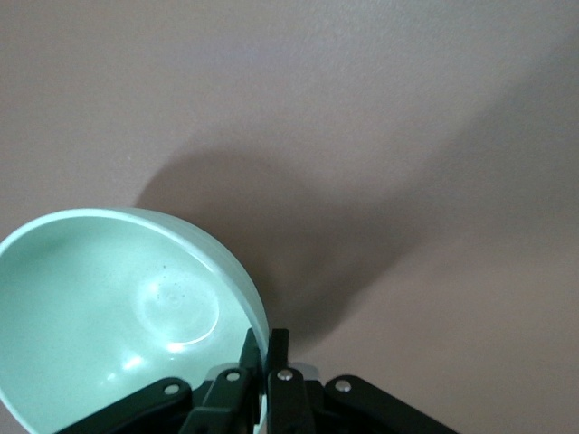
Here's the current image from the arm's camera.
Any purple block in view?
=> Nope
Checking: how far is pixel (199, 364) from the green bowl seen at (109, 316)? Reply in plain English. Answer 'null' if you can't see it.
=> The green bowl seen at (109, 316) lies at a distance from pixel (199, 364) of about 5.7cm.
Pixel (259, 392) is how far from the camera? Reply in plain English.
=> Relative to the camera, pixel (259, 392) sits at a depth of 13.1cm.
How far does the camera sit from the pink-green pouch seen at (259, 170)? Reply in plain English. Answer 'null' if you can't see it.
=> null
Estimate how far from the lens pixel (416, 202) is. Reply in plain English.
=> Looking through the camera, pixel (416, 202) is about 18.1cm away.
